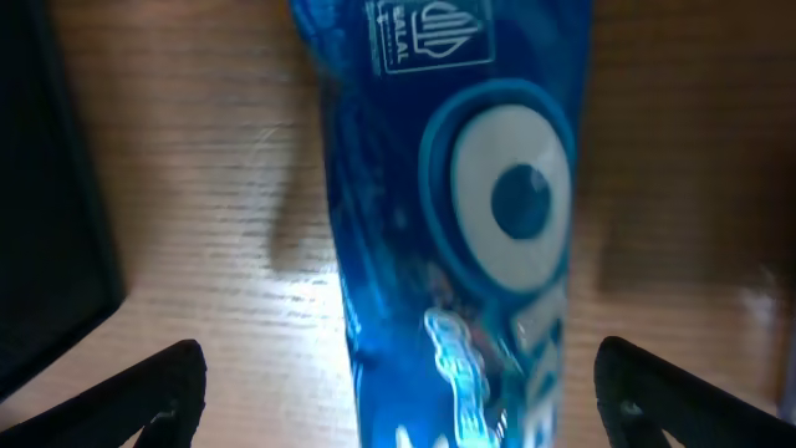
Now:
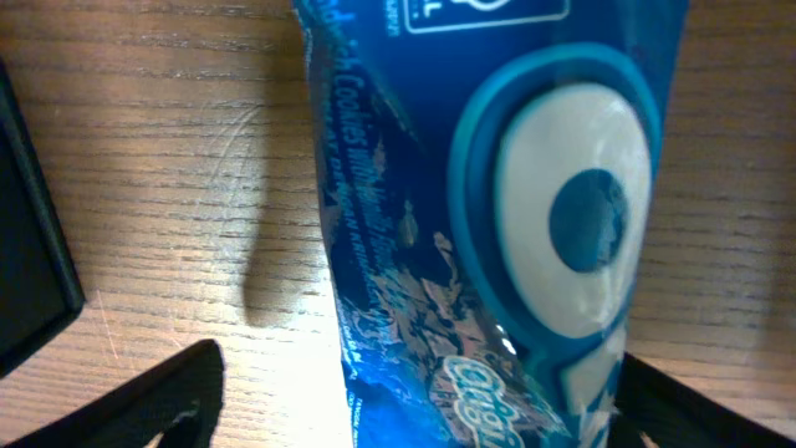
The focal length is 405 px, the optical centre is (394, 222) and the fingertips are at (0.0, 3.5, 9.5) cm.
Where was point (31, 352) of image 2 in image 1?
[74, 343]
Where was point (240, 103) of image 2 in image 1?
[262, 125]
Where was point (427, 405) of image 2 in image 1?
[412, 360]
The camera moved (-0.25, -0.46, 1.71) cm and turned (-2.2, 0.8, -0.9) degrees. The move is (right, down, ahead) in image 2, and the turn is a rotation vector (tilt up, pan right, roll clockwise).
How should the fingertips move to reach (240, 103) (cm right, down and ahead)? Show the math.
In image 1: (262, 125)
Lens distortion: small
Corrected for the turn = (262, 125) rotated by (2.2, -0.8, 0.9) degrees = (256, 106)
Disparity in x = 256 - 240 = 16 px
Pixels from centre = 256 - 394 = -138 px
Depth = (focal length · move right - pixels from centre · move ahead) / disparity = (405 · (-0.25) - (-138) · 1.71) / 16 = (-101.25 - (-235.98)) / 16 = 134.73 / 16 = 8.4 cm
Right of the camera = (x - centre x) · depth / focal length = (240 - 394) · 8.4 / 405 = -3.2 cm
Down from the camera = (y - centre y) · depth / focal length = (103 - 222) · 8.4 / 405 = -2.5 cm
Offset = (right, down, depth) - fingertips = (-3.2, -2.5, 8.4) - (0.0, 3.5, 9.5) = (-3.2, -6.0, -1.1) cm
Between the fingers? no
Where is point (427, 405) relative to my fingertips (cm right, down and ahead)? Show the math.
In image 1: (412, 360)
Lens distortion: small
Corrected for the turn = (412, 360) rotated by (2.2, -0.8, 0.9) degrees = (404, 343)
Disparity in y = 343 - 405 = -62 px
Pixels from centre = 343 - 222 = 121 px
Depth = (focal length · move down - pixels from centre · move ahead) / disparity = (405 · (-0.46) - 121 · 1.71) / (-62) = (-186.3 - 206.91) / (-62) = -393.21 / (-62) = 6.3 cm
Right of the camera = (x - centre x) · depth / focal length = (427 - 394) · 6.3 / 405 = 0.5 cm
Down from the camera = (y - centre y) · depth / focal length = (405 - 222) · 6.3 / 405 = 2.8 cm
Offset = (right, down, depth) - fingertips = (0.5, 2.8, 6.3) - (0.0, 3.5, 9.5) = (0.5, -0.7, -3.2) cm
Between the fingers? no
